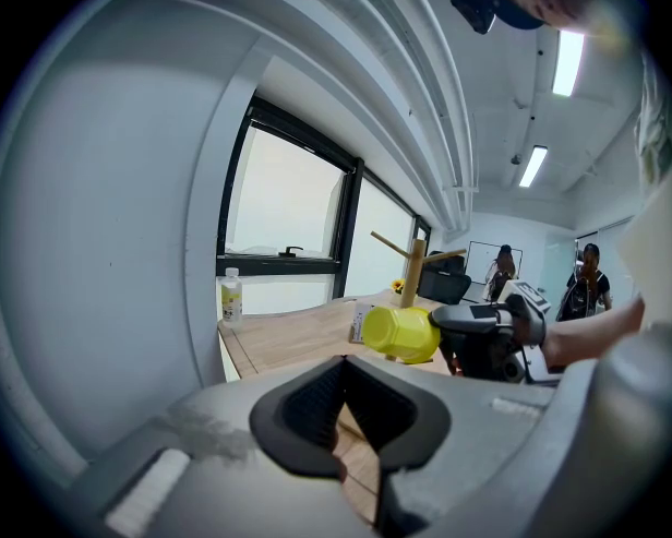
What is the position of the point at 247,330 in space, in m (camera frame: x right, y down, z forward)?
(-0.291, 0.200, 0.483)

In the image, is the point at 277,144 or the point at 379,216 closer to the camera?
the point at 277,144

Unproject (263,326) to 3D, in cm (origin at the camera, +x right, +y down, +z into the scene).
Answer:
(-25.1, 20.0, 52.7)

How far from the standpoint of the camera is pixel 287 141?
787 millimetres

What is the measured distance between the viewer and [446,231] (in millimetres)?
3225

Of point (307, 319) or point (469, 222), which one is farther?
point (469, 222)

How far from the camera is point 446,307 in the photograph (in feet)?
0.565

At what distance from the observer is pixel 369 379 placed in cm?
7.8

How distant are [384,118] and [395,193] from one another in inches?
36.74

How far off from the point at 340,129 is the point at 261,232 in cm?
81.1

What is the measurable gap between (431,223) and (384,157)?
2.082 m

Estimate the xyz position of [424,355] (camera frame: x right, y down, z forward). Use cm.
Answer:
(10.2, 9.9, 16.2)

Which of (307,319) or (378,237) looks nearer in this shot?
(378,237)

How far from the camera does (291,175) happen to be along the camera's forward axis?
91.8 cm

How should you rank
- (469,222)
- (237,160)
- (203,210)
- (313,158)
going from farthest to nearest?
1. (469,222)
2. (313,158)
3. (237,160)
4. (203,210)

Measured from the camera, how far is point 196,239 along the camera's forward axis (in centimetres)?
38.7

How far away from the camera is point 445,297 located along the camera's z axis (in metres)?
1.262

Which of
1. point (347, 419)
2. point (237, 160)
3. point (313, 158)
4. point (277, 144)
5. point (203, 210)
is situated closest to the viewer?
point (347, 419)

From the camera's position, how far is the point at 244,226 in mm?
802

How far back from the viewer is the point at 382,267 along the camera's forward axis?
1909 millimetres

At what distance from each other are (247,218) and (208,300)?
523 millimetres

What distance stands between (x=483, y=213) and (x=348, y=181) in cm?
357.9

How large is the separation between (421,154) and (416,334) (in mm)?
1699
